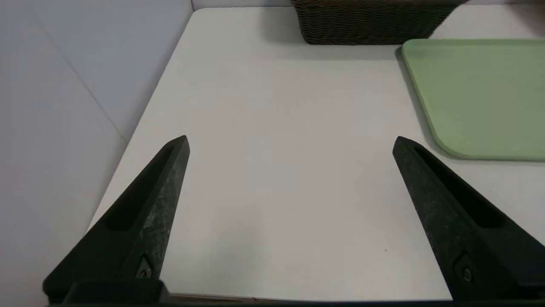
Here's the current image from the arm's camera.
> Range to the point at <137, 218>?
0.076 m
> Depth of the point at <269, 280> from the viewer?
0.279 m
> For this image, is the point at <190, 164> less than 0.2 m away from the camera? Answer yes or no.
No
> Which is closer to the camera if you compare the point at <18, 46> and the point at <158, 46>?
The point at <18, 46>
> Which is farther out, the point at <165, 135> or the point at <57, 68>?
The point at <165, 135>
